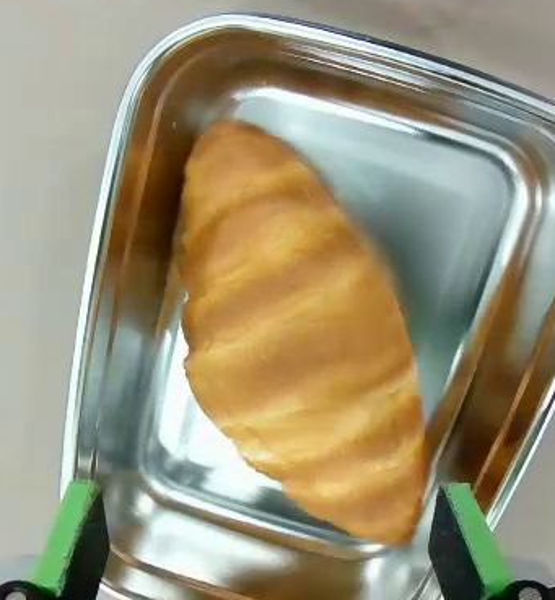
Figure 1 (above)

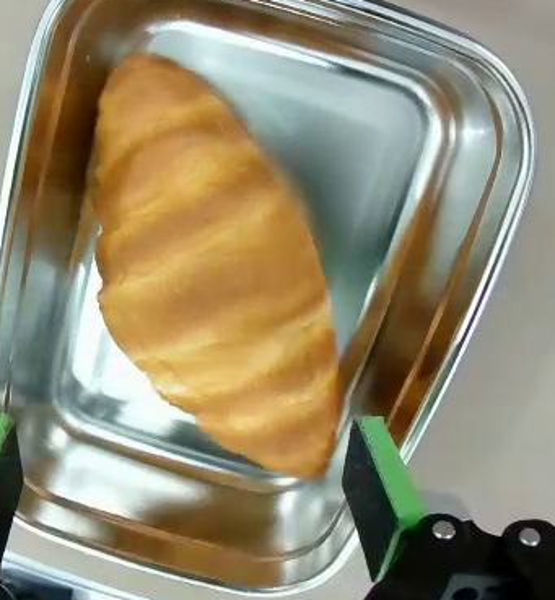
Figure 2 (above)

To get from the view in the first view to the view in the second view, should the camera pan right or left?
Right.
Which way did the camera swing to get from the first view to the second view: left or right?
Right.
